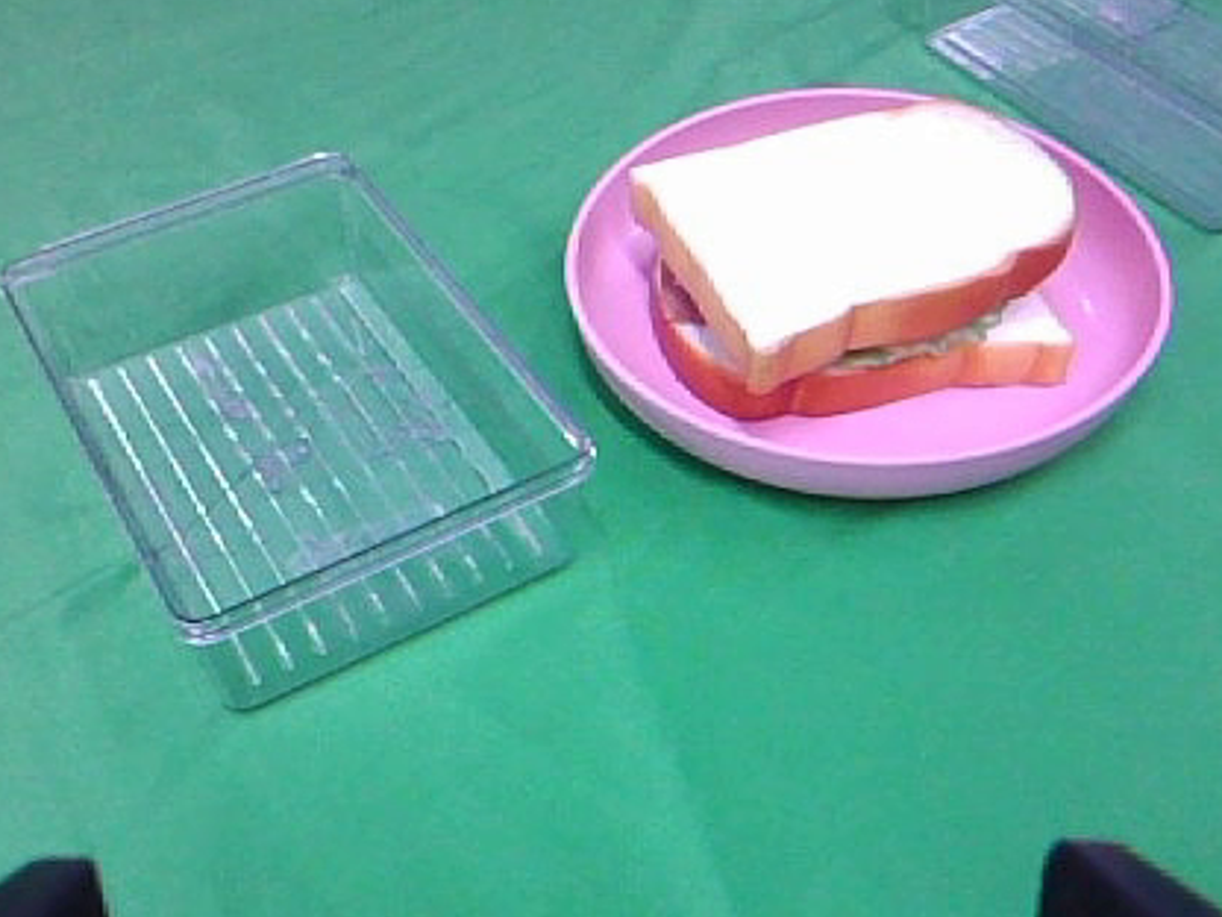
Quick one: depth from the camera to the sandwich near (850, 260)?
Maybe 19.0 inches.
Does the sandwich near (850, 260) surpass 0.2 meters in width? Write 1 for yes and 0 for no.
0
